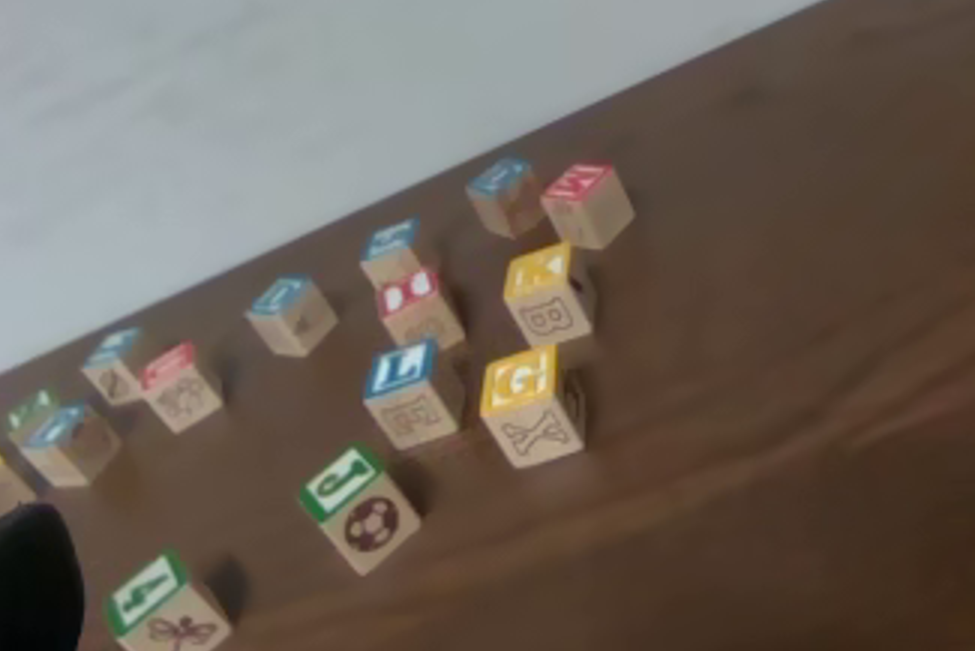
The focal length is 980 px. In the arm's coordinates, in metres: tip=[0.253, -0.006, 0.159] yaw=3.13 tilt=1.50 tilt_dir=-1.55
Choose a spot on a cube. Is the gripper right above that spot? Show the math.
Cube: pixel (166, 616)
Going straight down, the gripper lands: below the picture
Offset right in the picture: about -0.218 m
Offset up in the picture: about 0.169 m
Picture right, in the arm's axes = (cos(yaw), sin(yaw)) = (cos(3.13), sin(3.13)) = (-1.000, 0.012)
Picture up, in the arm's axes = (-sin(yaw), cos(yaw)) = (-0.012, -1.000)
Move = offset right * picture right + offset up * picture up = -0.218 * (-1.000, 0.012) + 0.169 * (-0.012, -1.000) = (0.216, -0.172) m
Goal = tip + move = (0.253, -0.006) + (0.216, -0.172) = (0.469, -0.178) m
Length of the move = sqrt(0.216^2 + (-0.172)^2) = 0.276 m
Lined up (within 0.02 m)? 0.276 >= 0.02, so no
